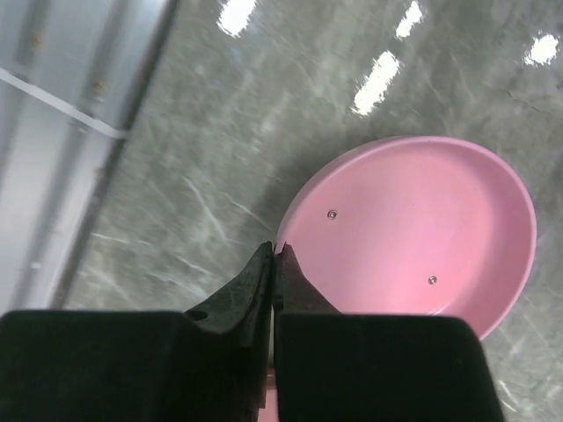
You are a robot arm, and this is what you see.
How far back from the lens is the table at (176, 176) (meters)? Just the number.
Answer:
0.165
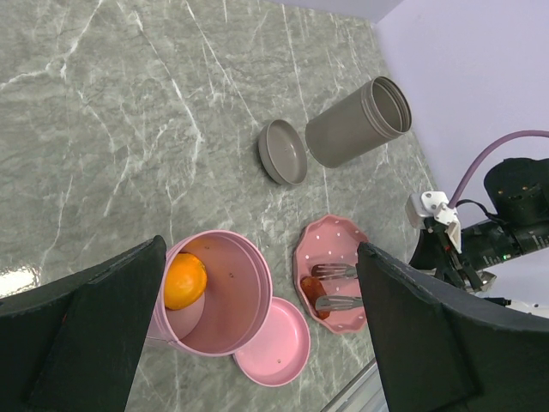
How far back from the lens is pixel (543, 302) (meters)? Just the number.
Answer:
0.824
